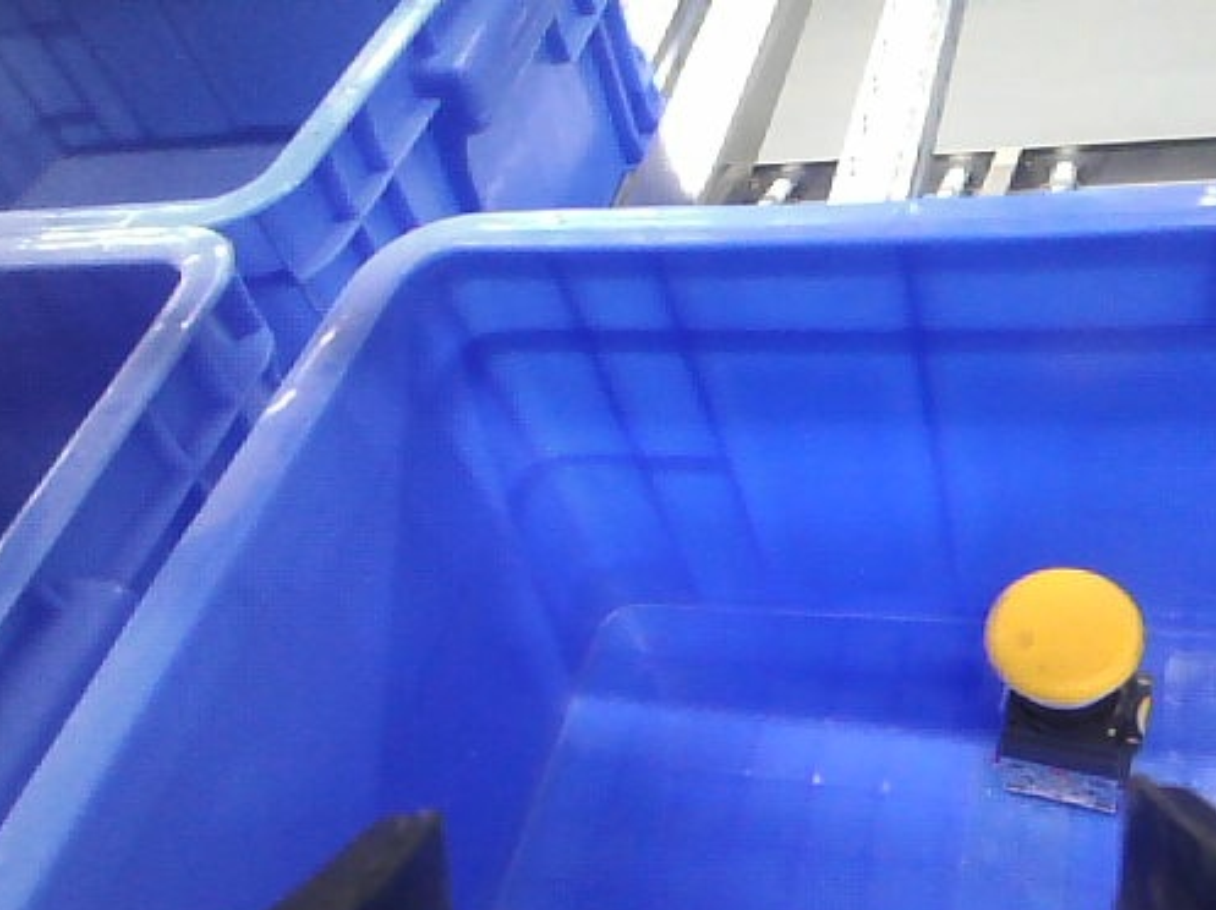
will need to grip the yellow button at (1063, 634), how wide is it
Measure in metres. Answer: about 0.037 metres
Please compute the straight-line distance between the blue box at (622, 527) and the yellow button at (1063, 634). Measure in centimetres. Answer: about 15.5 centimetres
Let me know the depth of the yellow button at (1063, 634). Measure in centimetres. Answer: about 29.1 centimetres
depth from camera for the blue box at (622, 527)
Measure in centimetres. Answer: about 38.6 centimetres
